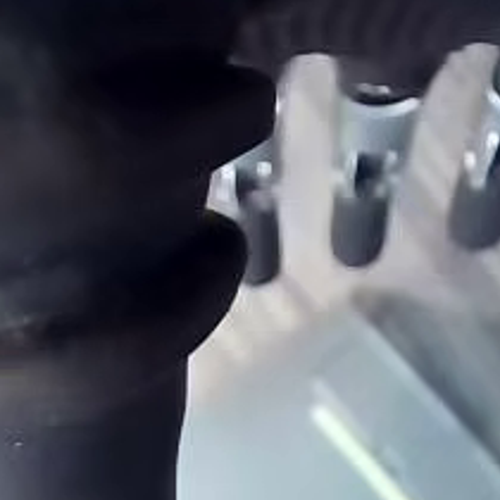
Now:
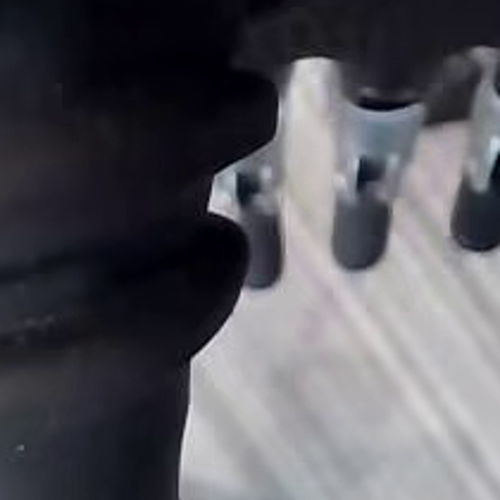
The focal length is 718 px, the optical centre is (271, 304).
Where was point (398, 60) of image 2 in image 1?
on the gripper
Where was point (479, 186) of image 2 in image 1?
on the gripper
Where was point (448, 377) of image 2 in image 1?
out of view
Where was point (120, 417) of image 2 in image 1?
on the gripper
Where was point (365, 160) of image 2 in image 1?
on the gripper
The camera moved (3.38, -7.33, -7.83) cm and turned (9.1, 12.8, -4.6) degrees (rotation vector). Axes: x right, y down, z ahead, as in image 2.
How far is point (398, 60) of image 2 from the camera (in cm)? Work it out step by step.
Match in image 1: it moves with the camera, so can't triangulate
Depth ≈ 9.6 cm
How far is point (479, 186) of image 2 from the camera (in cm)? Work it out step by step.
Match in image 1: it moves with the camera, so can't triangulate
Depth ≈ 16.7 cm
